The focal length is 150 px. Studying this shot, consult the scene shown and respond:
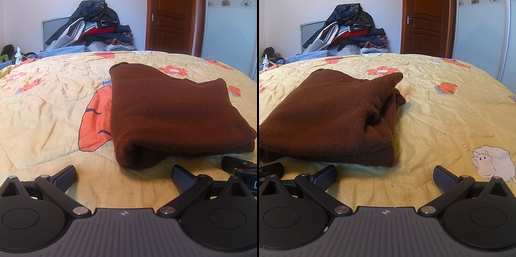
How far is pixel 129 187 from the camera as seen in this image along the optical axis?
133 mm

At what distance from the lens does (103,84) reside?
0.318 metres

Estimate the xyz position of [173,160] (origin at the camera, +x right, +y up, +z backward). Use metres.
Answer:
(0.051, -0.035, -0.159)

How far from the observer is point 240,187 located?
0.068 metres

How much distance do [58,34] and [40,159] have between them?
2.249 meters

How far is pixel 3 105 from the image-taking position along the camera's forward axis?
0.822 ft

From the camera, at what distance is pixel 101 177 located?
14.1cm

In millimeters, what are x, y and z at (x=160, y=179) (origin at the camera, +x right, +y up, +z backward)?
(32, -51, -140)

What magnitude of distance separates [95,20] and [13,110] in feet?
6.192

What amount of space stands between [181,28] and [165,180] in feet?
9.098

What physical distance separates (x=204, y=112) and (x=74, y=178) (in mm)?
170

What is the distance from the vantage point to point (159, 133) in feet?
0.448

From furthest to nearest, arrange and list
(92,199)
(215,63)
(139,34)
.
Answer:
(139,34), (215,63), (92,199)

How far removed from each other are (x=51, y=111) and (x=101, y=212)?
221mm

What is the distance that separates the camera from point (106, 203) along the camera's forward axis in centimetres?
11.9

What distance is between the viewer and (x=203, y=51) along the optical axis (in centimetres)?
128.4

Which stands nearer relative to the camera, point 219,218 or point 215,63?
point 219,218

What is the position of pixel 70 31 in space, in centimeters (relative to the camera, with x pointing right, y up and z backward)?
(-69.8, 121.0, -144.3)

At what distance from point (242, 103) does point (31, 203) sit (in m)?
0.421

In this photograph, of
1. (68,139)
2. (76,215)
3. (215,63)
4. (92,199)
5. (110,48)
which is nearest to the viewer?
(76,215)

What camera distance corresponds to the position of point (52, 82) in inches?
13.13

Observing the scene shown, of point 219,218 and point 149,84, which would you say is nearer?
point 219,218

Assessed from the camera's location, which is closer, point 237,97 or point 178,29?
point 237,97
